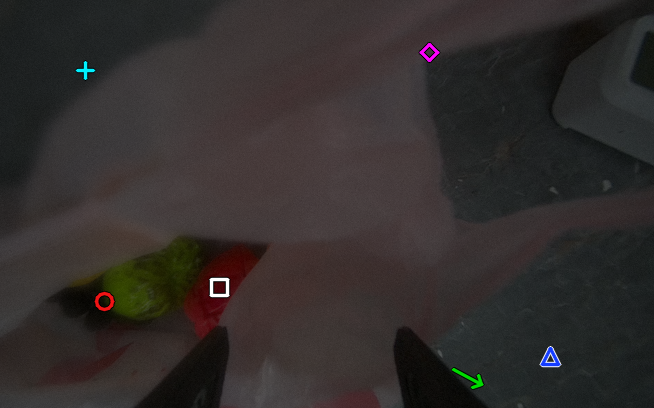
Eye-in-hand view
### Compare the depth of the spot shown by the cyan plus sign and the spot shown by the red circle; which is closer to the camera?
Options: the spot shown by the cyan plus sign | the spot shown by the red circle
the spot shown by the red circle

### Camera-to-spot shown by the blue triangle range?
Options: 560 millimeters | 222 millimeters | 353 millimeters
222 millimeters

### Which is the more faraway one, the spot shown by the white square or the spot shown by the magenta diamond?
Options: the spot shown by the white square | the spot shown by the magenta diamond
the spot shown by the magenta diamond

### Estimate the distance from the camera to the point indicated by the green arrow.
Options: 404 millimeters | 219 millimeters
219 millimeters

